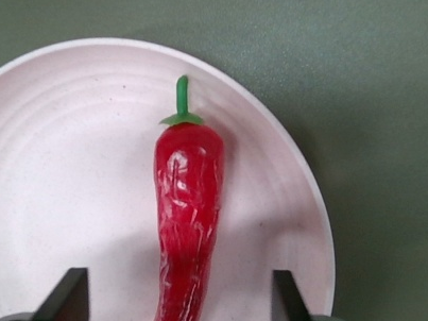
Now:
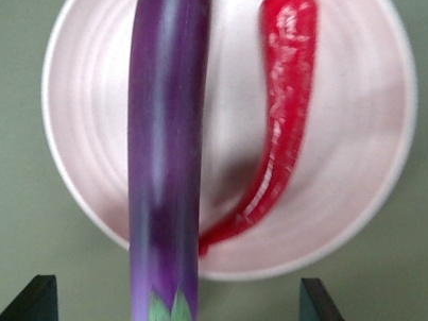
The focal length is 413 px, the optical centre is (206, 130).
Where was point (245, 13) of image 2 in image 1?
[151, 144]
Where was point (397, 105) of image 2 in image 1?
[318, 278]
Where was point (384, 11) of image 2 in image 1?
[301, 164]
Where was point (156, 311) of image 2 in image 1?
out of view
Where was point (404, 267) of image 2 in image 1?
out of view
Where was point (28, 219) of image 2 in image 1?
out of view
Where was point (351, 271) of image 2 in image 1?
out of view
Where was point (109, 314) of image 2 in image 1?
out of view
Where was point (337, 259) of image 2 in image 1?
out of view
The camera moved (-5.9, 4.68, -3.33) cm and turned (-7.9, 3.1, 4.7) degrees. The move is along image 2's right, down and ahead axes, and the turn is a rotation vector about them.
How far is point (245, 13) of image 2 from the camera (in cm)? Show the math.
Same point in image 1: (151, 144)
Lens distortion: small
Without the rotation = (151, 144) rotated by (7.9, -3.1, -4.7) degrees = (127, 92)
Disparity in x = 127 - 245 = -118 px
Pixels from centre = 127 - 206 = -79 px
Depth = (focal length · move right - pixels from centre · move ahead) / disparity = (413 · (-5.9) - (-79) · (-3.33)) / (-118) = (-2436.7 - 263.07) / (-118) = -2699.77 / (-118) = 22.9 cm
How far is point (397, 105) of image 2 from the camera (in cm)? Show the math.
Same point in image 1: (318, 278)
Lens distortion: small
Without the rotation = (318, 278) rotated by (7.9, -3.1, -4.7) degrees = (300, 207)
Disparity in y = 207 - 105 = 102 px
Pixels from centre = 207 - 130 = 77 px
Depth = (focal length · move down - pixels from centre · move ahead) / disparity = (413 · 4.68 - 77 · (-3.33)) / 102 = (1932.84 - (-256.41)) / 102 = 2189.25 / 102 = 21.5 cm
